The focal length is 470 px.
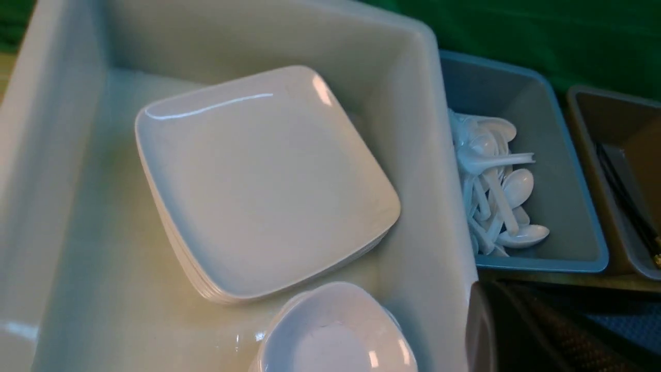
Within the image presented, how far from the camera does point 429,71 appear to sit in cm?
51.8

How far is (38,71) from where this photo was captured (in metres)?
0.378

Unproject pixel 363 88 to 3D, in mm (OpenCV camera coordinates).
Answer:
(40, -134, 601)

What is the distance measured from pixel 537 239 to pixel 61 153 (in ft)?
1.859

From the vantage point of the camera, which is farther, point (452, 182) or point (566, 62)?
point (566, 62)

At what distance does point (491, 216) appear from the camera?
2.108ft

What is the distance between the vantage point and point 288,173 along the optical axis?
0.511m

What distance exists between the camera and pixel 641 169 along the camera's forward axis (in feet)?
2.681

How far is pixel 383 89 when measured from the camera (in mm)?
594

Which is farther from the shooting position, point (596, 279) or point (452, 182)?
point (596, 279)

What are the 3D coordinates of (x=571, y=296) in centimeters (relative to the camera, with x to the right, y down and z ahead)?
(29.7, 13.0, 58.3)

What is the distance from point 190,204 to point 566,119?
1.846 ft

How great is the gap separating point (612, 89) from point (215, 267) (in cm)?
68.9

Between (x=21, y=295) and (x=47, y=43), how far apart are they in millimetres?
206

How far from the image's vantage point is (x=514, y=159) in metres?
0.672

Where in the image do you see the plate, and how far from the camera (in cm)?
[263,181], 49.8 cm

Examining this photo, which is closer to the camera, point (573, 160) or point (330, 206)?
point (330, 206)

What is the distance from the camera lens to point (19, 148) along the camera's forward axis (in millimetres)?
346
